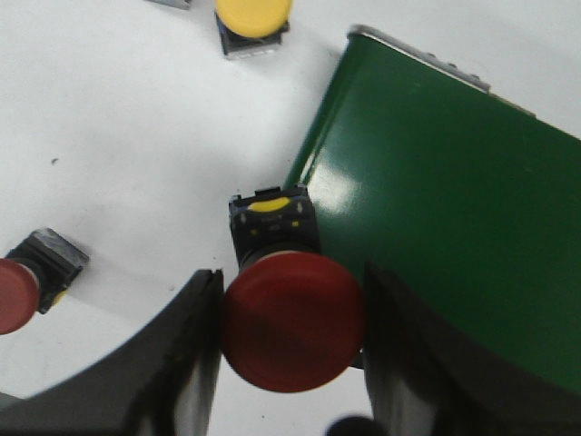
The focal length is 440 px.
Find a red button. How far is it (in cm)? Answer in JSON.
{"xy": [293, 309], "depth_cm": 11.0}
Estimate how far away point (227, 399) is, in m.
0.315
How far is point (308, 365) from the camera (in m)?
0.112
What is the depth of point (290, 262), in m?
0.112
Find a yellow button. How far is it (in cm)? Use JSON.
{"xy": [252, 18], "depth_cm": 21.9}
